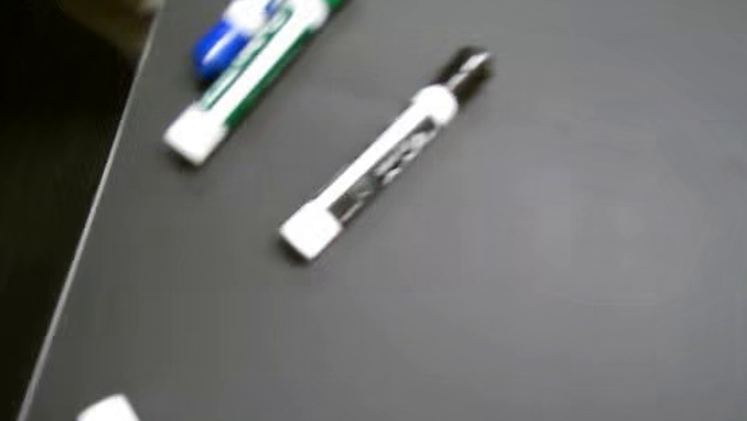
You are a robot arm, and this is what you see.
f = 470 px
| the black-capped marker located at x=318, y=223 real-world length | 11.4 cm |
| width of the black-capped marker located at x=318, y=223 | 1.7 cm |
| distance camera to the black-capped marker located at x=318, y=223 | 18.3 cm |
| the green marker located at x=204, y=123 depth | 19.0 cm |
